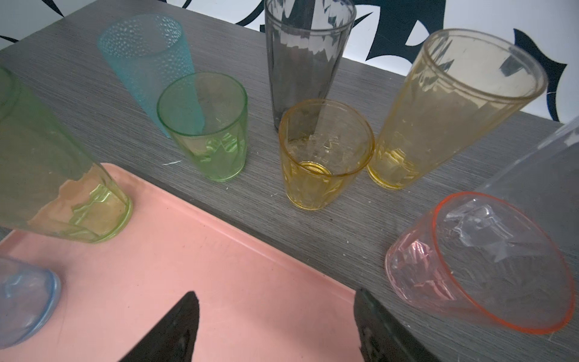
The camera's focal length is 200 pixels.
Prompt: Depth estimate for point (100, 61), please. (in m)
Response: ~0.363m

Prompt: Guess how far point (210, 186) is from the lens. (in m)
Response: ~0.252m

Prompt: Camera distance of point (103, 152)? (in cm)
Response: ~27.1cm

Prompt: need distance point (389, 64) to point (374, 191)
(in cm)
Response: ~29.5cm

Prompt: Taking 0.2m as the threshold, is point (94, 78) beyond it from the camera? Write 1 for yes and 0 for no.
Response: 1

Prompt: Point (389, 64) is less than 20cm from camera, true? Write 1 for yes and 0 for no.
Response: 0

